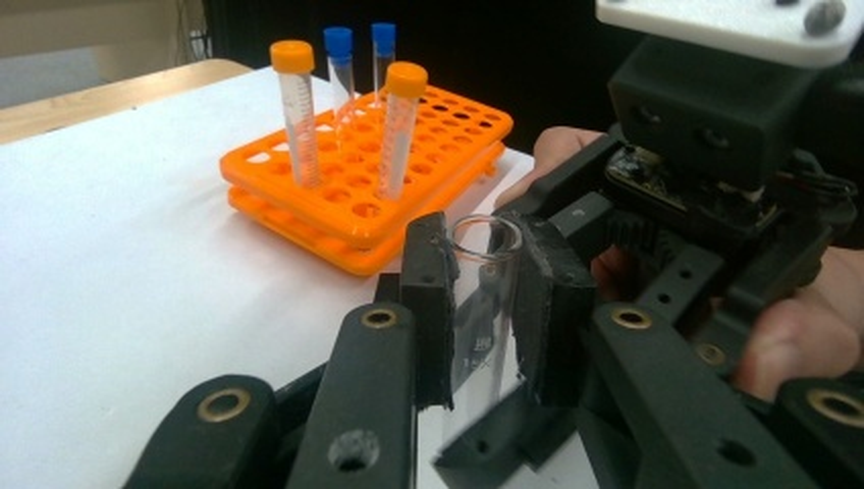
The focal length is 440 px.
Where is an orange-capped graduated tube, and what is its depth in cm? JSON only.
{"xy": [292, 58], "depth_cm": 22.2}
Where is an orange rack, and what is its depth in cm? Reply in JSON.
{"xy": [335, 219], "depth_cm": 25.5}
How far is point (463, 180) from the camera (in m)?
0.350
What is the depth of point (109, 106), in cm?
44.1
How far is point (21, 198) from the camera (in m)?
0.291
